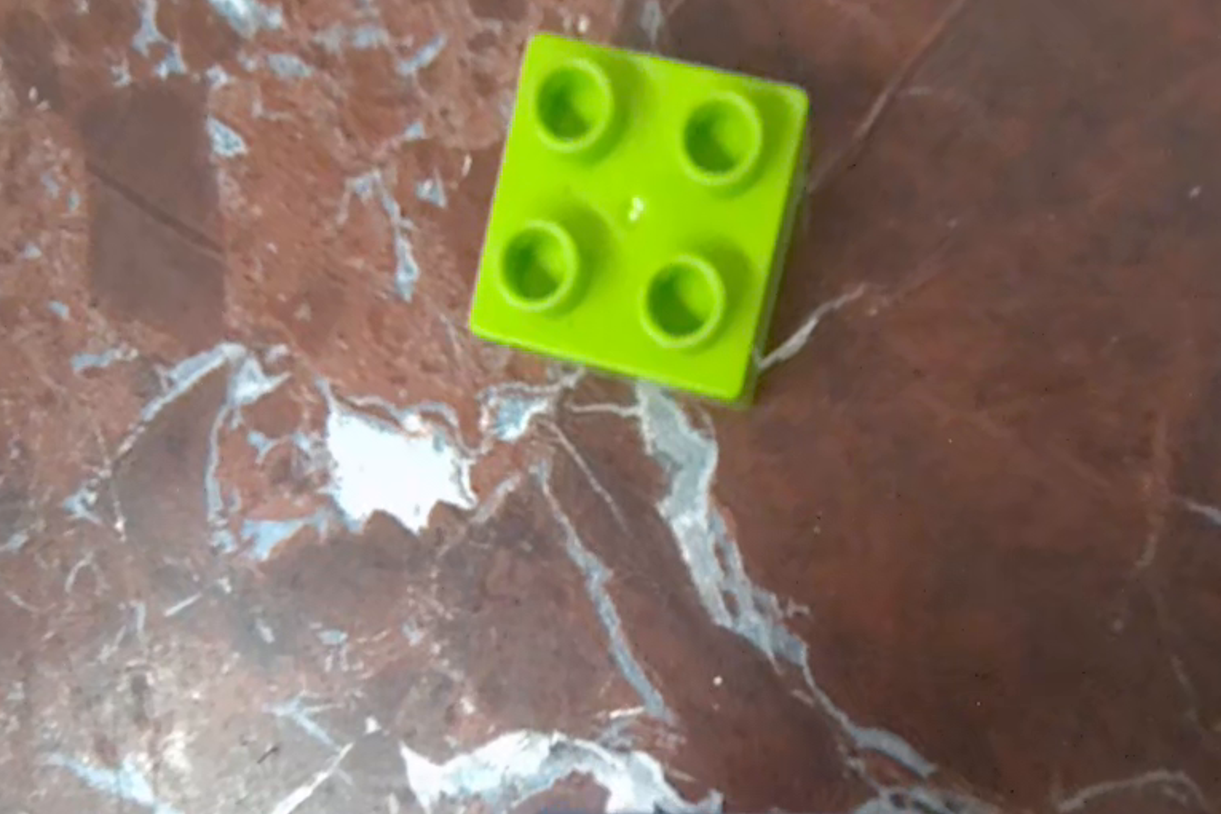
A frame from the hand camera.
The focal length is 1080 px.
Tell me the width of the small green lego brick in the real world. roughly 0.033 meters
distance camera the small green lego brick roughly 0.118 meters
